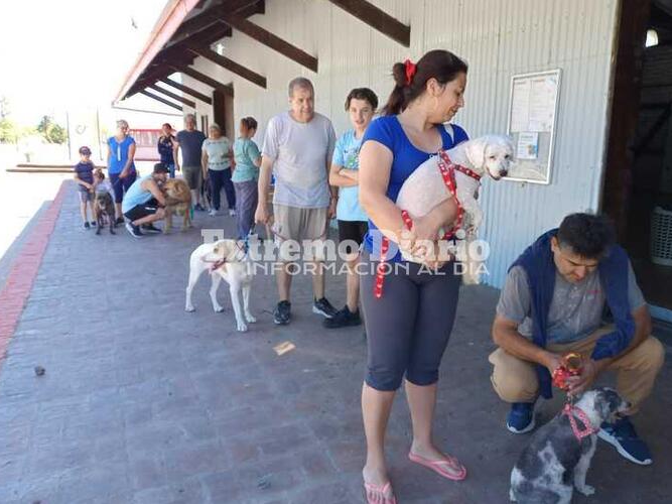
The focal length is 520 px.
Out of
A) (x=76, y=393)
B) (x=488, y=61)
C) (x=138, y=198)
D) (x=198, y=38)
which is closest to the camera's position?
(x=76, y=393)

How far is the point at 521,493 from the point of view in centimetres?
211

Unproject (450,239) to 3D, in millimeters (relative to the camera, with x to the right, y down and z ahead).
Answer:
(443, -49, 2015)

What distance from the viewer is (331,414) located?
2.94 meters

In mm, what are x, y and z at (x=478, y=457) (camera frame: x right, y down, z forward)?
(698, 1007, 2563)

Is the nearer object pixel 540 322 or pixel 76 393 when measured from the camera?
pixel 540 322

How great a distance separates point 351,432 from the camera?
2.76 m

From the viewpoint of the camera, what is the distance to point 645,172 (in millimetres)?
11581

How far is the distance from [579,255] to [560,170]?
7.44 ft

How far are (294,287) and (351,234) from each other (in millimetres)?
1549

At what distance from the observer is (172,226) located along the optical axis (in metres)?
9.12

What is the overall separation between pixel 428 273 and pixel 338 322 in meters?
2.22

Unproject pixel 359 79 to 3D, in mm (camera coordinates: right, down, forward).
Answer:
(328, -2441, 7401)

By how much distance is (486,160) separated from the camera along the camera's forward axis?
1895mm

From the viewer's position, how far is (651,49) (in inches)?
405

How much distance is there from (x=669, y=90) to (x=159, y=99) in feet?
57.2

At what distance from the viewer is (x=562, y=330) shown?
8.71ft

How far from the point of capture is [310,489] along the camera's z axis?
2.33 meters

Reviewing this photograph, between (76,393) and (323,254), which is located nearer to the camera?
(76,393)

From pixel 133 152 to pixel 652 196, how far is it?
34.2 ft

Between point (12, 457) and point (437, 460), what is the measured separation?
6.67 ft

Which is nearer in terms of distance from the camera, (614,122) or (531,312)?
(531,312)

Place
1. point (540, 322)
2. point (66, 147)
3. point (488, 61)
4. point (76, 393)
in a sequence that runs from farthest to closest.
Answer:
point (66, 147) > point (488, 61) > point (76, 393) > point (540, 322)
